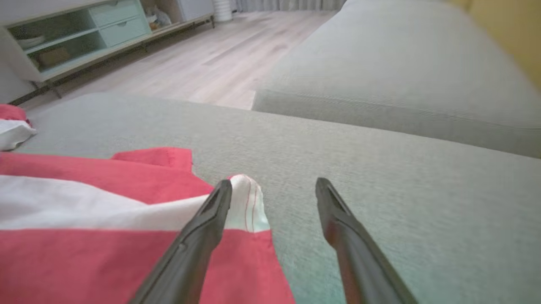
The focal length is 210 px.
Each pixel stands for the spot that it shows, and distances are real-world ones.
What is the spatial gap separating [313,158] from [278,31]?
2396mm

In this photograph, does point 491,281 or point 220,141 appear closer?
point 491,281

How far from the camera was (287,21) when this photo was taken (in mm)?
2448

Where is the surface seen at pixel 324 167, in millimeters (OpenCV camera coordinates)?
(50, -1, 196)

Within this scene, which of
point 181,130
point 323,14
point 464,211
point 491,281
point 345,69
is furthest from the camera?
point 323,14

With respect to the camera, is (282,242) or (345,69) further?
(345,69)

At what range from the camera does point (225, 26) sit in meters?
2.578

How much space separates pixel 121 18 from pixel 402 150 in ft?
7.615

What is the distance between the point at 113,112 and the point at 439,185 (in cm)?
44.7

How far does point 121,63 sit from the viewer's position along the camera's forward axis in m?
1.881

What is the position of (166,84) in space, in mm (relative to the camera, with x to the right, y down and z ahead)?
(-712, -577, 1408)

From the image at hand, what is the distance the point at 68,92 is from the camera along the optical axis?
1525 millimetres

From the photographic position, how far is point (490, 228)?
140 millimetres

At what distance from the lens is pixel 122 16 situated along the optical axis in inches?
64.72

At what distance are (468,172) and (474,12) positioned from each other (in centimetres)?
120.3

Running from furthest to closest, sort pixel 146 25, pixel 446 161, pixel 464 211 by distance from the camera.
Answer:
pixel 146 25
pixel 446 161
pixel 464 211

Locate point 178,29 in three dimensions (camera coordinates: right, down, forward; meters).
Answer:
(-1.185, -1.803, 2.632)

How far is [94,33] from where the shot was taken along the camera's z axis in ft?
5.135

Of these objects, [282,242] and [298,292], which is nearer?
[298,292]

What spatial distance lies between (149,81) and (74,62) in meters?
0.631

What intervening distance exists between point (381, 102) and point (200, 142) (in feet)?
1.023

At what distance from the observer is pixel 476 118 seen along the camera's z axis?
0.312m

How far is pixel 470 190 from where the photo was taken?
166 mm
